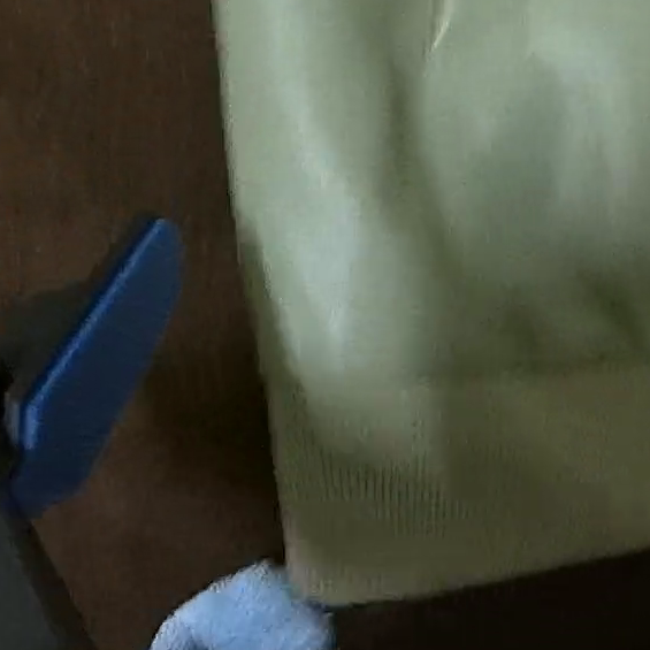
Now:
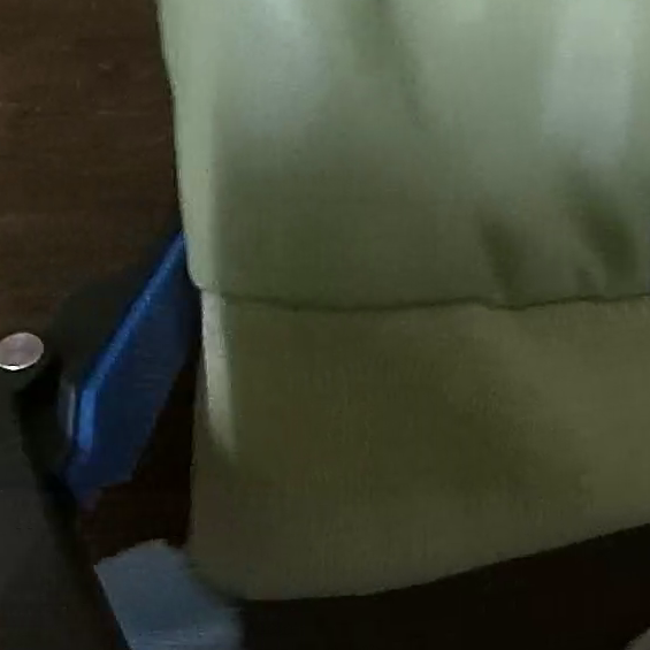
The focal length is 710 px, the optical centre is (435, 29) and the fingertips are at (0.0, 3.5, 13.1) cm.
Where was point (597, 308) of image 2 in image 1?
[616, 370]
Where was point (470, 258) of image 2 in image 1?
[496, 339]
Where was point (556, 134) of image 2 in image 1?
[566, 233]
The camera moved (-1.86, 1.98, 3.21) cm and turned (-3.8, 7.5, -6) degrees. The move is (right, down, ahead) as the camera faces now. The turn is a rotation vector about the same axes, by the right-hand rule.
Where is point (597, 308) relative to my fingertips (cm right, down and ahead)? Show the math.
In image 1: (616, 370)
Lens distortion: large, but it mostly cancels out here
With the camera's turn undone = (616, 370) rotated by (3.8, -7.5, 6) degrees = (484, 319)
Disparity in x = 484 − 597 = -113 px
Pixels from centre = 484 − 435 = 49 px
Depth = (focal length × move right − pixels from centre × move ahead) / disparity = (710 × (-1.86) − 49 × 3.21) / (-113) = (-1320.6 − 157.29) / (-113) = -1477.89 / (-113) = 13.1 cm
Right of the camera ≈ 3.2 cm
Down from the camera ≈ 5.6 cm
Offset = (right, down, depth) − fingertips = (3.2, 5.6, 13.1) − (0.0, 3.5, 13.1) = (3.2, 2.1, 0.0) cm
Between the fingers? no
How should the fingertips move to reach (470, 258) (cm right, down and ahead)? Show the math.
In image 1: (496, 339)
Lens distortion: large, but it mostly cancels out here
With the camera's turn undone = (496, 339) rotated by (3.8, -7.5, 6) degrees = (373, 284)
Disparity in x = 373 − 470 = -97 px
Pixels from centre = 373 − 435 = -62 px
Depth = (focal length × move right − pixels from centre × move ahead) / disparity = (710 × (-1.86) − (-62) × 3.21) / (-97) = (-1320.6 − (-199.02)) / (-97) = -1121.58 / (-97) = 11.6 cm
Right of the camera ≈ 0.6 cm
Down from the camera ≈ 3.9 cm
Offset = (right, down, depth) − fingertips = (0.6, 3.9, 11.6) − (0.0, 3.5, 13.1) = (0.6, 0.4, -1.5) cm
Between the fingers? yes
